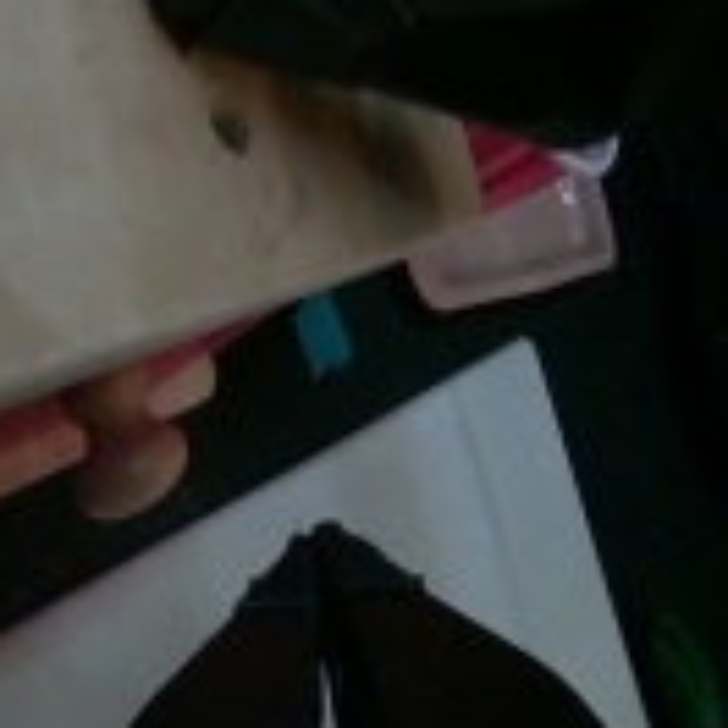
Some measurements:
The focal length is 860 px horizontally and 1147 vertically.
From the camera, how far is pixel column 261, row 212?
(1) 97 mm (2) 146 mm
(2) 146 mm

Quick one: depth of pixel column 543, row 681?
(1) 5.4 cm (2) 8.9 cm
(2) 8.9 cm

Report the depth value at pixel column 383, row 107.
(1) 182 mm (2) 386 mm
(1) 182 mm

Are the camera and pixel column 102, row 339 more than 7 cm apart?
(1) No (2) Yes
(2) Yes

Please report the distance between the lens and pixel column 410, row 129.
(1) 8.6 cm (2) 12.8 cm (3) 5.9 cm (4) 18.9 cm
(4) 18.9 cm

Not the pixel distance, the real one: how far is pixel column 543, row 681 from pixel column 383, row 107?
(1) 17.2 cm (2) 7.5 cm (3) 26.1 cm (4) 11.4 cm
(4) 11.4 cm

